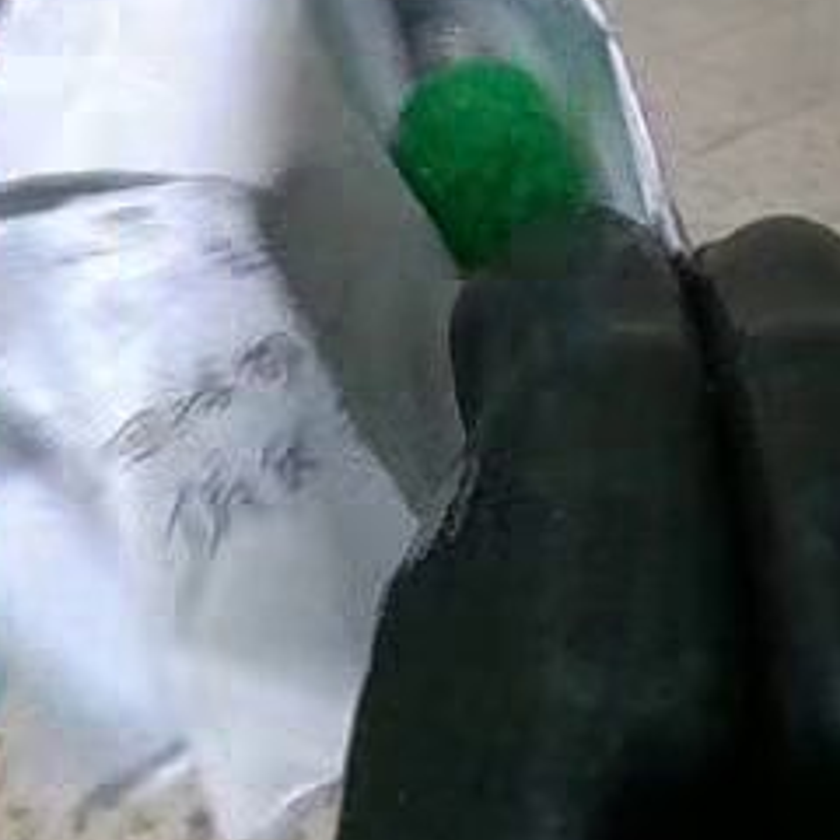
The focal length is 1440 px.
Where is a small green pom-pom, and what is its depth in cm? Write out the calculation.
Location: (484, 145)
Endpoints: (416, 196), (555, 108)
Span in pixels = √((555 − 416)² + (196 − 108)²) = 165 px
Real span ≈ 1.4 cm
Depth = focal length × real span / span in pixels = 1440 × 1.4 / 165 = 12.2 cm
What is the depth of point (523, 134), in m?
0.122
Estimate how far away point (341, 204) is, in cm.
10.9
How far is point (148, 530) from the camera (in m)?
0.099
